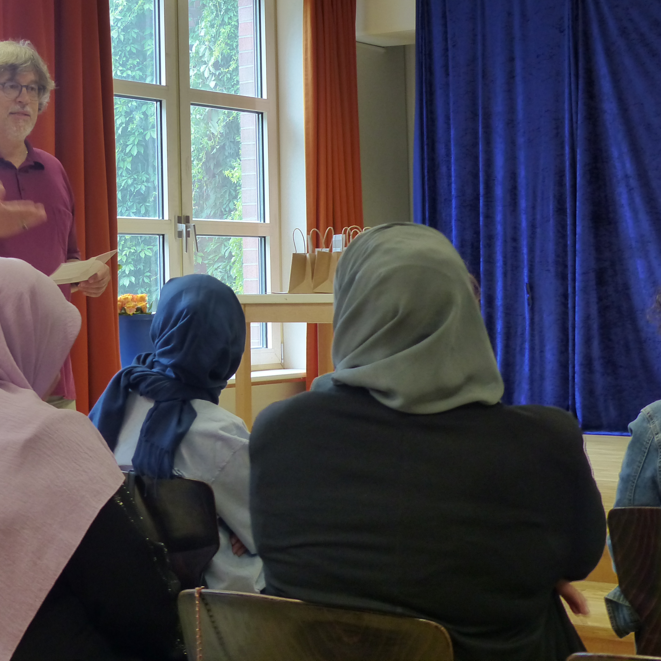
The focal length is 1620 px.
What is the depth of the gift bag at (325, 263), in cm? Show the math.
Opposite edges: (333, 227), (319, 292)
Actual size ≈ 27.6 cm
Apparent size = sqrt((333 - 319)^2 + (292 - 227)^2) = 66 px
Distance = focal length * actual size / apparent size = 1620 * 27.6 / 66 = 677.5 cm
